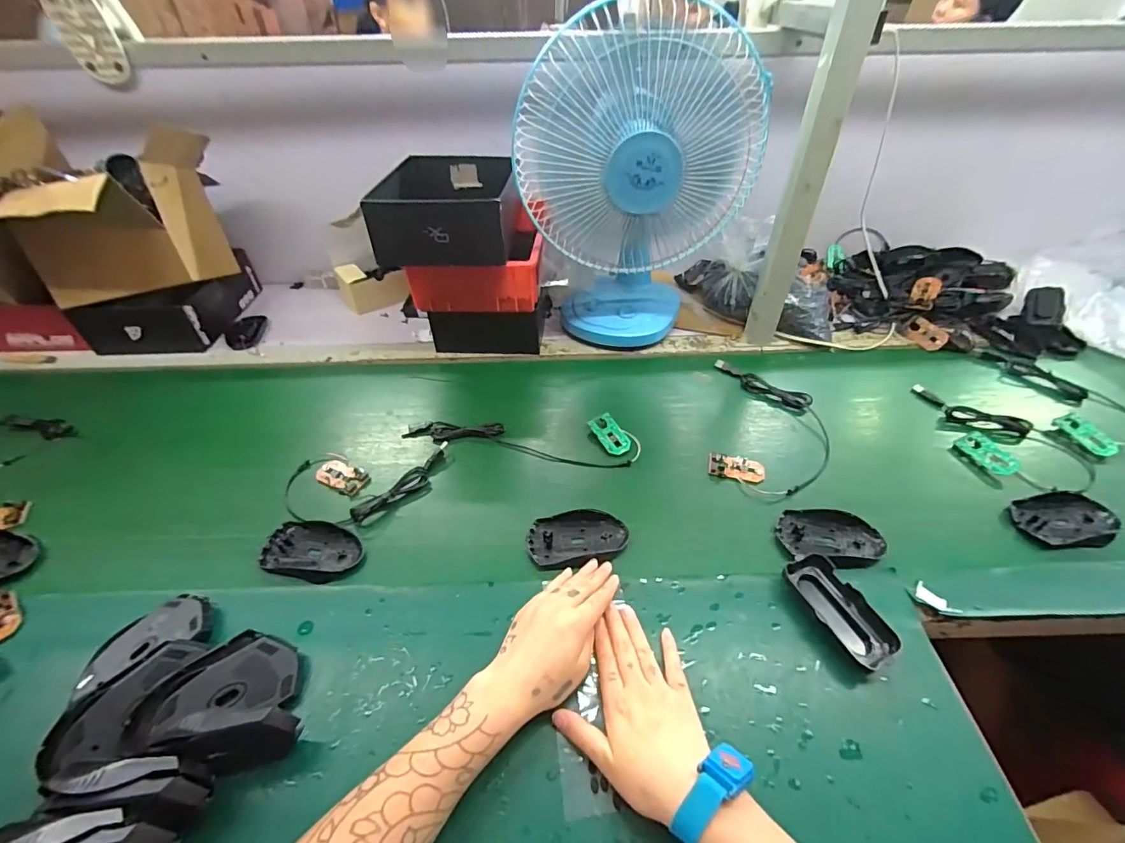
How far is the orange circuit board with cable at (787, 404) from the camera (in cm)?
67.3
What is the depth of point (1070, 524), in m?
0.536
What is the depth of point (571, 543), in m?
0.529
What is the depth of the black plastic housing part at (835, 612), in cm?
46.7
